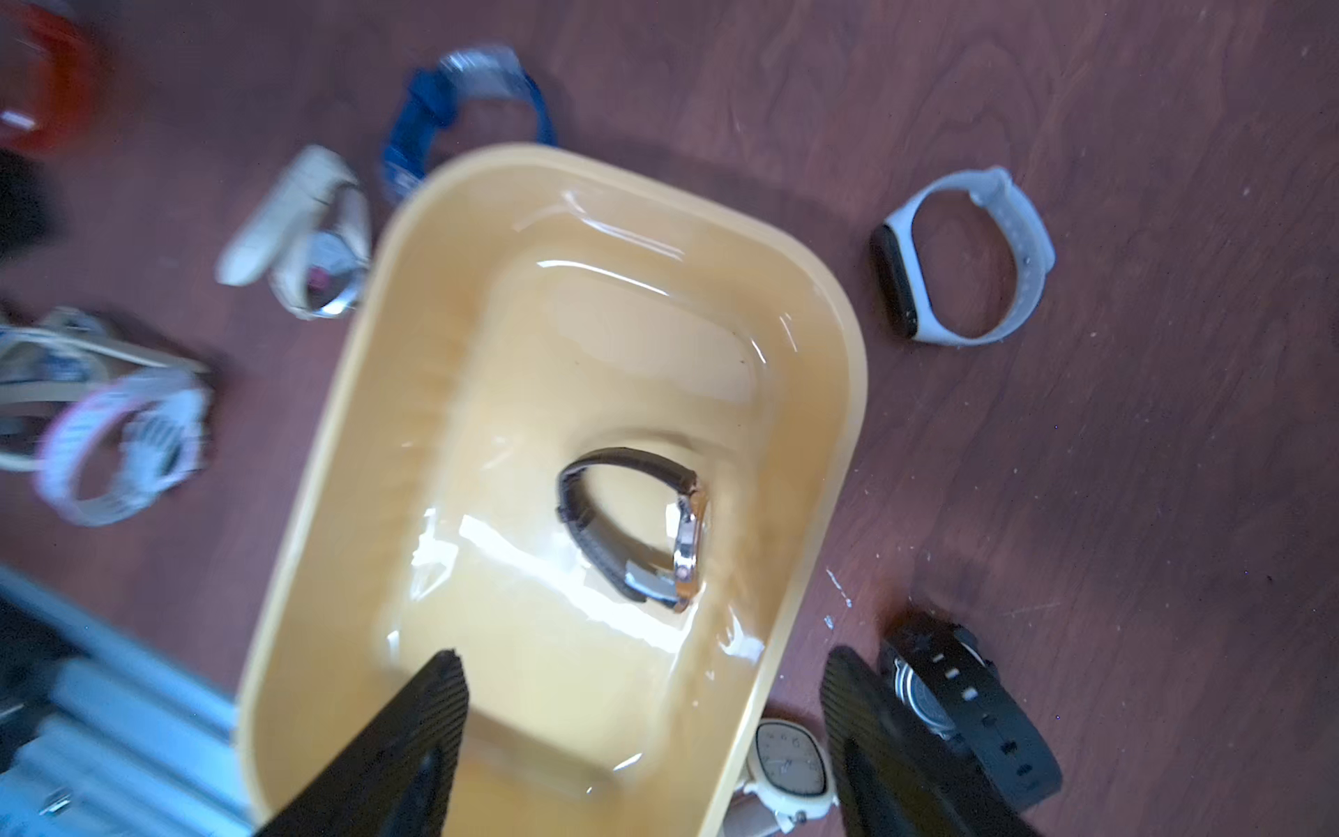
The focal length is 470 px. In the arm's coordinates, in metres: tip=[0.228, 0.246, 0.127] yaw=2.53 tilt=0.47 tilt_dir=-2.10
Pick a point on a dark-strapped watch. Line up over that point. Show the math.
Dark-strapped watch: at (621, 556)
Going straight down, the gripper lands at: (660, 536)
Offset right in the image ≈ -0.017 m
Offset up in the image ≈ -0.004 m
Image right, in the arm's axes = (cos(yaw), sin(yaw)) = (cos(2.53), sin(2.53)) = (-0.819, 0.574)
Image up, in the arm's axes = (-sin(yaw), cos(yaw)) = (-0.574, -0.819)
Move = offset right × image right + offset up × image up = -0.017 × (-0.819, 0.574) + (-0.004) × (-0.574, -0.819) = (0.016, -0.006) m
New position = tip + move = (0.228, 0.246) + (0.016, -0.006) = (0.244, 0.240) m
Distance to move = √(0.016² + (-0.006)²) = 0.017 m
Lined up before moving (within 0.02 m)? 0.017 < 0.02, so yes
